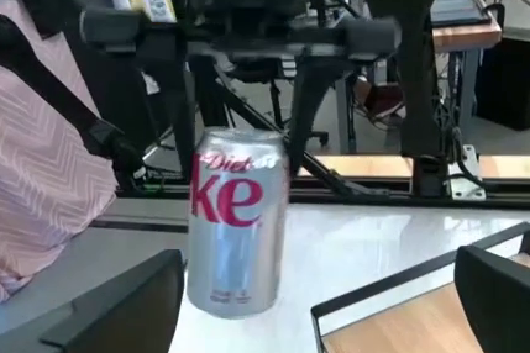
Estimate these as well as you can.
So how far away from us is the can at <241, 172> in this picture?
Approx. 23.8 centimetres

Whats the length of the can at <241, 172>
Approx. 12.6 centimetres

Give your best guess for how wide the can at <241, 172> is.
Approx. 6.2 centimetres

